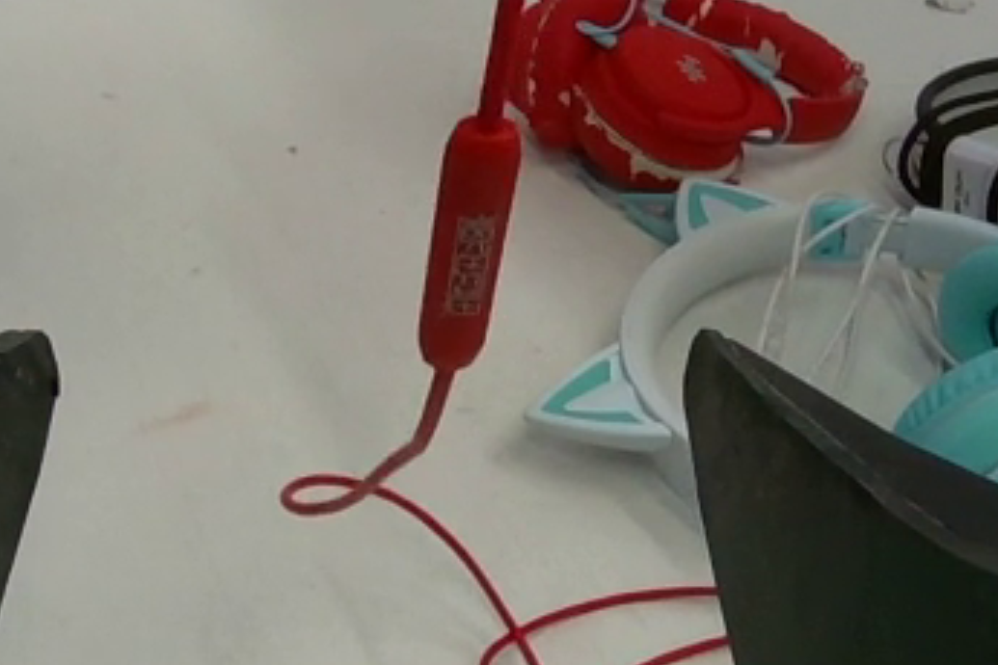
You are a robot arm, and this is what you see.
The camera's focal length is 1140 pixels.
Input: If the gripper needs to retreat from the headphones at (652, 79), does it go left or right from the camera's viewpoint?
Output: left
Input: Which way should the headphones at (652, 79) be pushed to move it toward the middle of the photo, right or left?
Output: left
